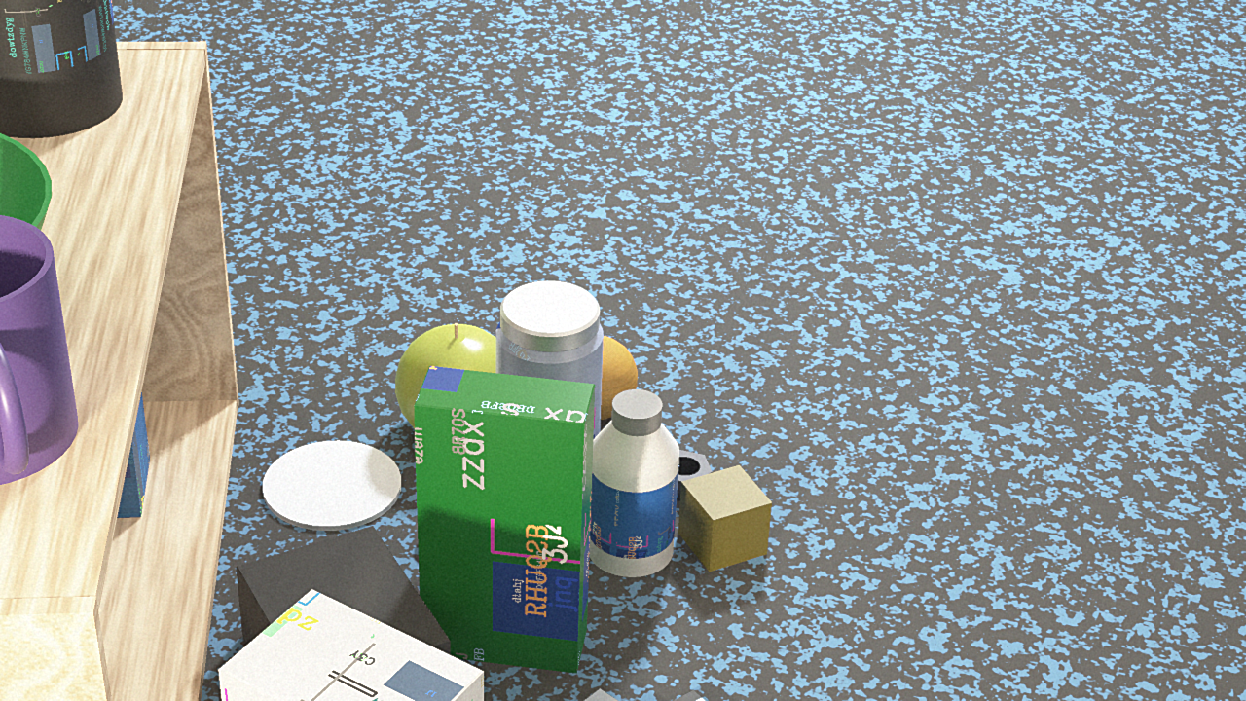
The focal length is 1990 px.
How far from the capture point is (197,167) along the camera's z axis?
1.253m

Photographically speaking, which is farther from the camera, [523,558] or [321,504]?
[321,504]

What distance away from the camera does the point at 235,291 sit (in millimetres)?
1485

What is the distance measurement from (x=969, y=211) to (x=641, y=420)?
53.9 centimetres

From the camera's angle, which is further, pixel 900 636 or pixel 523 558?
pixel 900 636

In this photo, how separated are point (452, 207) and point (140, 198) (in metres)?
0.552

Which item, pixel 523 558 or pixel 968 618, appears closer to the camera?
pixel 523 558

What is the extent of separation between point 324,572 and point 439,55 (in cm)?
78.6

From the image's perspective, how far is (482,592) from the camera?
113.5 cm

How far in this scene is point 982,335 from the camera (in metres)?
1.472

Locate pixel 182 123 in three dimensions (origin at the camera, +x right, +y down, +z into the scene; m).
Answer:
(-0.250, -0.129, 1.130)

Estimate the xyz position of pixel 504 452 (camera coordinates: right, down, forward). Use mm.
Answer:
(-64, 55, 1077)

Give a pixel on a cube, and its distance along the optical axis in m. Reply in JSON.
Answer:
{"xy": [724, 518], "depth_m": 1.221}

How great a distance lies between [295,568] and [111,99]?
28.7cm

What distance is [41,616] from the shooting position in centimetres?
79.0

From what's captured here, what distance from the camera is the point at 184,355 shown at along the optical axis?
4.370 feet

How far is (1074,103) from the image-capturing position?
1.787 meters

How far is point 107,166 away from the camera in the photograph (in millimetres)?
1086

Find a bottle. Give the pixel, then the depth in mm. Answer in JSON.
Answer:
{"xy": [634, 488], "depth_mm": 1194}
